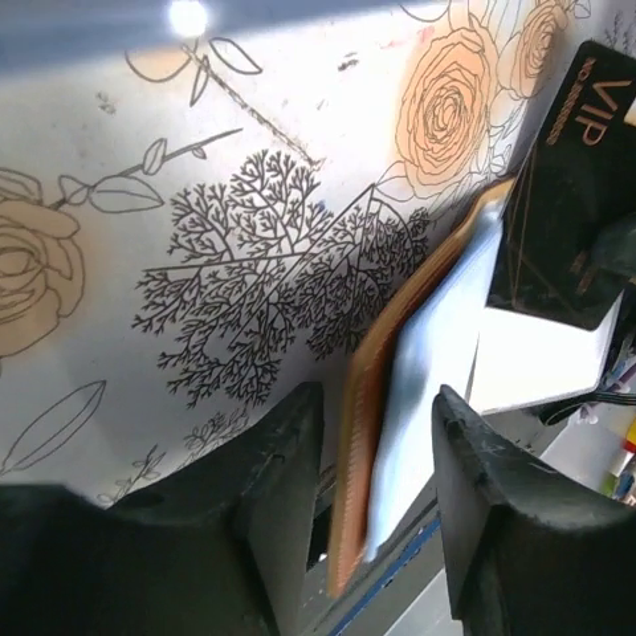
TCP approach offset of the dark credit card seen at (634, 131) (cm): 7.1
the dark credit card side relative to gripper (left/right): right
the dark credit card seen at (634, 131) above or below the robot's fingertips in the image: above
